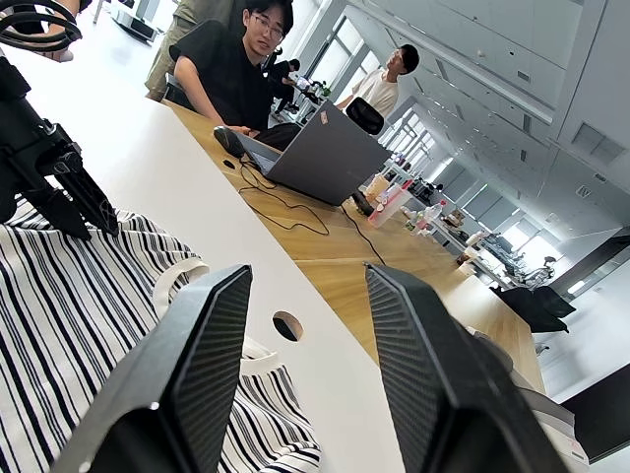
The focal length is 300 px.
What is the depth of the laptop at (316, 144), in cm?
71.1
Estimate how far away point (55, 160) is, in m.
0.231
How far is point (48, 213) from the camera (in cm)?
25.8
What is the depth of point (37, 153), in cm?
22.4
